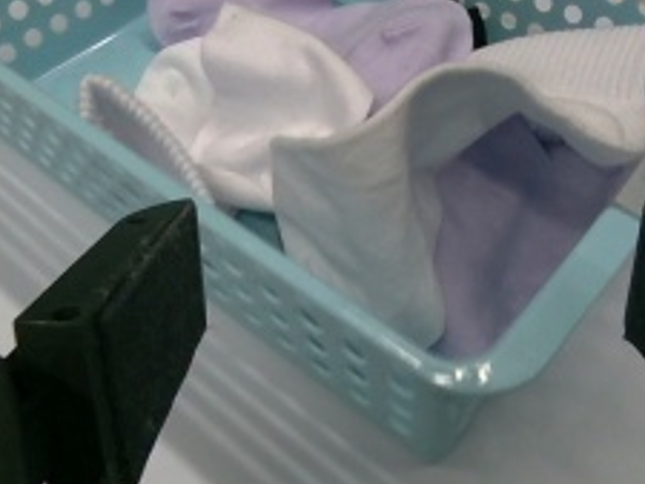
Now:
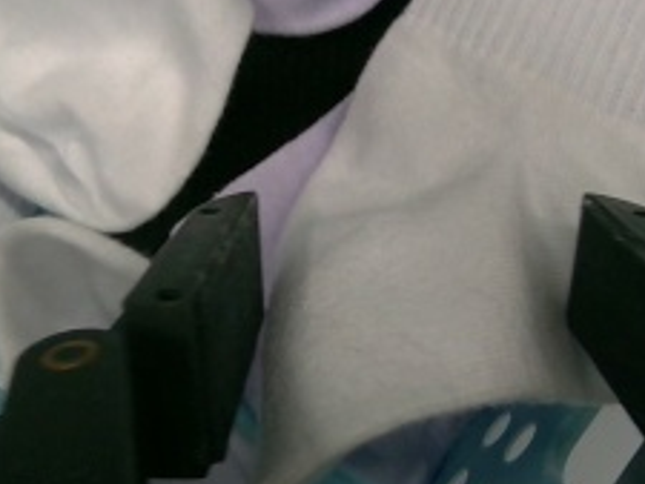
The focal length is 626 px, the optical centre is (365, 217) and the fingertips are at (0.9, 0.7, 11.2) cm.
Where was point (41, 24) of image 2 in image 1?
[242, 124]
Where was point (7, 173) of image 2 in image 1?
[224, 188]
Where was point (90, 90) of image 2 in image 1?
[273, 147]
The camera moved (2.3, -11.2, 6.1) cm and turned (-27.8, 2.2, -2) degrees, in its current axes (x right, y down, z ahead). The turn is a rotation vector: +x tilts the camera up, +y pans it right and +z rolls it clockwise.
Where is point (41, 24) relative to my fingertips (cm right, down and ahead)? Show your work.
Same point in image 1: (242, 124)
Lens distortion: small
With the camera's turn undone = (242, 124) rotated by (27.8, -2.2, 2) degrees = (195, -251)
Shift in y = -251 - 24 = -275 px
Pixels from centre = -251 - 217 = -468 px
Depth = (focal length · move down - pixels from centre · move ahead) / shift = (626 · (-11.2) - (-468) · 6.1) / (-275) = (-7011.2 - (-2854.8)) / (-275) = -4156.4 / (-275) = 15.1 cm
Right of the camera = (x - centre x) · depth / focal length = (41 - 365) · 15.1 / 626 = -7.8 cm
Down from the camera = (y - centre y) · depth / focal length = (24 - 217) · 15.1 / 626 = -4.7 cm
From the fingertips = (right, down, depth) - fingertips = (-7.8, -4.7, 15.1) - (0.9, 0.7, 11.2) = (-8.7, -5.4, 3.9) cm
Between the fingers? no
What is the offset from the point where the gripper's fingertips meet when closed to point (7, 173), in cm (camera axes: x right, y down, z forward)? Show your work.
Same point in image 1: (224, 188)
Lens distortion: small
With the camera's turn undone = (224, 188) rotated by (27.8, -2.2, 2) degrees = (180, -160)
Shift in y = -160 - 173 = -333 px
Pixels from centre = -160 - 217 = -377 px
Depth = (focal length · move down - pixels from centre · move ahead) / shift = (626 · (-11.2) - (-377) · 6.1) / (-333) = (-7011.2 - (-2299.7)) / (-333) = -4711.5 / (-333) = 14.1 cm
Right of the camera = (x - centre x) · depth / focal length = (7 - 365) · 14.1 / 626 = -8.1 cm
Down from the camera = (y - centre y) · depth / focal length = (173 - 217) · 14.1 / 626 = -1.0 cm
From the fingertips = (right, down, depth) - fingertips = (-8.1, -1.0, 14.1) - (0.9, 0.7, 11.2) = (-9.0, -1.7, 2.9) cm
Between the fingers? no
